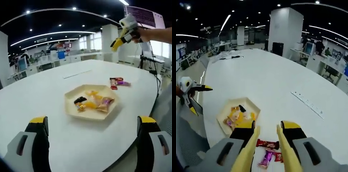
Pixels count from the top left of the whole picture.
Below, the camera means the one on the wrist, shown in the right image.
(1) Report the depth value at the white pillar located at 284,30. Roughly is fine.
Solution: The camera is 2.1 m from the white pillar located at 284,30.
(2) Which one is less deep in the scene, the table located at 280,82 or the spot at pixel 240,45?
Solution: Looks like the table located at 280,82.
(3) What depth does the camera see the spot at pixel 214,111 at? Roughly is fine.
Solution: 0.3 m, roughly.
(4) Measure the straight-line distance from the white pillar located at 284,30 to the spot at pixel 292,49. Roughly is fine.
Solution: I'd say 0.8 m.
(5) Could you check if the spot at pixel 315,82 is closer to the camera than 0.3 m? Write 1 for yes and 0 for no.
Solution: 0
